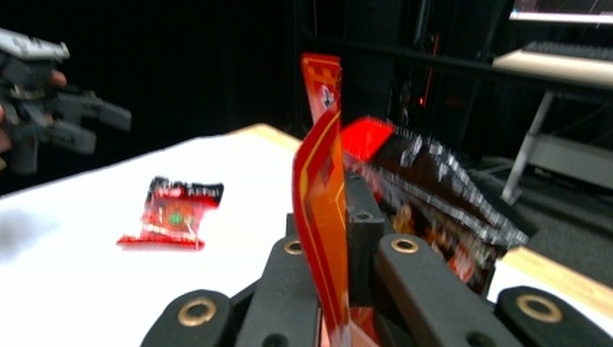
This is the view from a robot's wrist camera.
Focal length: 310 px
**Question:** Work out how far the point at <153, 120> is from the camera's viewpoint. A rough figure will do.
**Answer:** 1.3 m.

**Question:** Along the viewing direction, how far away is the point at <126, 117>? A rough figure will do.
**Answer:** 0.4 m.

**Question:** How far from the camera would you say the point at <538, 245> is? A rough figure will do.
**Answer:** 1.4 m.

**Question:** is the point at <106, 87> behind the point at <100, 213> depth-wise
Answer yes or no.
**Answer:** Yes.

**Question:** In this picture, how far from the camera is the point at <376, 94>? A rough figure will do.
**Answer:** 1.6 m.

**Question:** How far is the point at <208, 87> from me, looking through this camera? A rough figure will do.
**Answer:** 1.4 m.

**Question:** Measure the straight-line distance from the point at <126, 117> to the point at <106, 87>. A rough figure will do.
**Answer:** 0.9 m.

